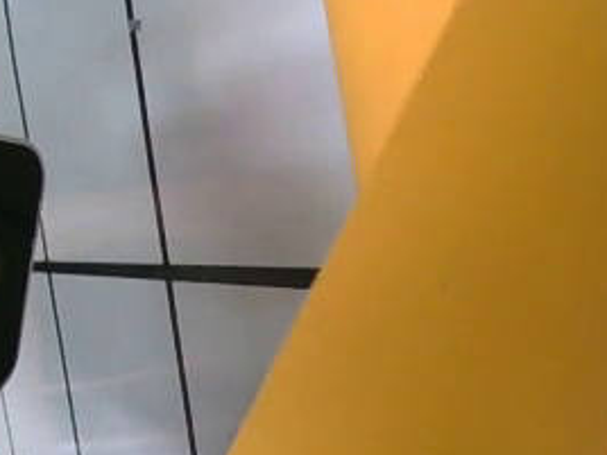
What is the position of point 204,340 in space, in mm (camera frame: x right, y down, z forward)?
(-22, 26, 206)

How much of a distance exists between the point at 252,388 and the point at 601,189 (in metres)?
0.115

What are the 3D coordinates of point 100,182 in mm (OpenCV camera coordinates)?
(-53, -11, 249)

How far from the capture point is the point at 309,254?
0.532 feet

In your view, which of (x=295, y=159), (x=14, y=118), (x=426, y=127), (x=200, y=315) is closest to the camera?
(x=426, y=127)

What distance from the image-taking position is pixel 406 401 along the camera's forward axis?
93mm

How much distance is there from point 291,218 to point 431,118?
77 mm

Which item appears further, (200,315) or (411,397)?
(200,315)

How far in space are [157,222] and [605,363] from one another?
0.145 meters

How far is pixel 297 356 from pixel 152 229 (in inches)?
5.18

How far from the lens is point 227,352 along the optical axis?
19.6 centimetres

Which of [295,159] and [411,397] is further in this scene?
[295,159]

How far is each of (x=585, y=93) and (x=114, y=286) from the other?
186mm

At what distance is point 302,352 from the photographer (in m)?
0.097

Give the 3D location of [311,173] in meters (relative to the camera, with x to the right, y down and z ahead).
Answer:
(0.002, -0.009, 0.158)

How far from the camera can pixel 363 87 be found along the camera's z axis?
5.26 inches

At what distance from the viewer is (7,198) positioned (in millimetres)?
153

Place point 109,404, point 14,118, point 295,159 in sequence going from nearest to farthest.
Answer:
point 295,159 < point 109,404 < point 14,118

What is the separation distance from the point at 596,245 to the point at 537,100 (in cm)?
1.6

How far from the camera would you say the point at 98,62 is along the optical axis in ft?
0.782

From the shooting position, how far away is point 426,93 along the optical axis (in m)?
0.091

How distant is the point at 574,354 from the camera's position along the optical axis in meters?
0.092

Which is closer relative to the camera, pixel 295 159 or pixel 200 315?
pixel 295 159
